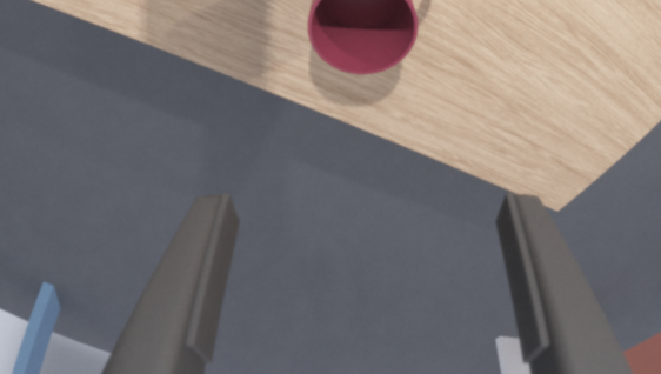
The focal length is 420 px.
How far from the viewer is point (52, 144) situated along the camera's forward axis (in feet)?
4.95

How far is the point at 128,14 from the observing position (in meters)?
0.40

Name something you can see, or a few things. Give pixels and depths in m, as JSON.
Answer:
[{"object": "mug", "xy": [366, 9], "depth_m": 0.389}]

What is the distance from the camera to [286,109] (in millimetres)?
1344

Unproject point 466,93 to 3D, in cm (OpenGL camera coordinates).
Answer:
(15.8, 10.8, -46.5)

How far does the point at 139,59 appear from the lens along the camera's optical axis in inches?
47.44

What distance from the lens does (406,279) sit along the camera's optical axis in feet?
7.09

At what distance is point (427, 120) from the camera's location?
0.50 metres

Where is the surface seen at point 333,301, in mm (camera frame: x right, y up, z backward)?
(13, -664, -2383)

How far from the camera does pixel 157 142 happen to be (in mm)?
1480

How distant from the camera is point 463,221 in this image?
1.77 m
